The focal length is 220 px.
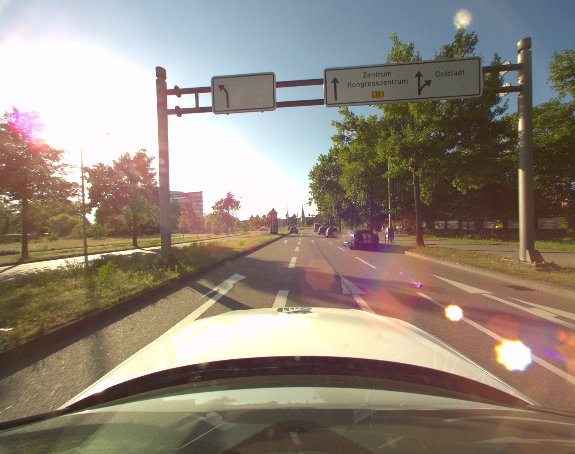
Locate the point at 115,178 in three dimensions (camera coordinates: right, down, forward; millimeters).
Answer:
(-17466, -4651, 21277)

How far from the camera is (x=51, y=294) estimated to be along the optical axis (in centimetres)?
458

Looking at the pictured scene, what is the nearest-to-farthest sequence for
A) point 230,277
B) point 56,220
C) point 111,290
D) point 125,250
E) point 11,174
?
point 111,290
point 230,277
point 11,174
point 125,250
point 56,220

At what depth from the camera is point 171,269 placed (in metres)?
6.81

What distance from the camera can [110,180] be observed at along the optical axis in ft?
70.5

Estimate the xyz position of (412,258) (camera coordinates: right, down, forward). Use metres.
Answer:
(5.61, 1.51, 9.99)

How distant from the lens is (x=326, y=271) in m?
7.36

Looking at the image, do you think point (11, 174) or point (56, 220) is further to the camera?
point (56, 220)

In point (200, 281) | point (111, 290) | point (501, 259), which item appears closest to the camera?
point (111, 290)

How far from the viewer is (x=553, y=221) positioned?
13.6 m

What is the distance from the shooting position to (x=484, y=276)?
6455 mm

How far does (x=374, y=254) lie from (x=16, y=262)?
21856mm

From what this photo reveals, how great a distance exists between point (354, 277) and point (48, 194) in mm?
23084

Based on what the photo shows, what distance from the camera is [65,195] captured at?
1638cm

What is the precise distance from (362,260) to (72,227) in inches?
3903

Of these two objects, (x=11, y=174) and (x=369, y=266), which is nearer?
(x=369, y=266)

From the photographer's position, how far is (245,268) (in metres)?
8.10

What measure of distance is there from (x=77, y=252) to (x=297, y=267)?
23620 mm

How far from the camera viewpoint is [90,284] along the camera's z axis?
205 inches

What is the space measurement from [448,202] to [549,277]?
62.7ft

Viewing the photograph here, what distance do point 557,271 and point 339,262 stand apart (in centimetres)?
647

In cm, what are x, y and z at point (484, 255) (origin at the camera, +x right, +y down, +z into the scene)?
(829, 127, 926)

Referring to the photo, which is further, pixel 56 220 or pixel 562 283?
pixel 56 220
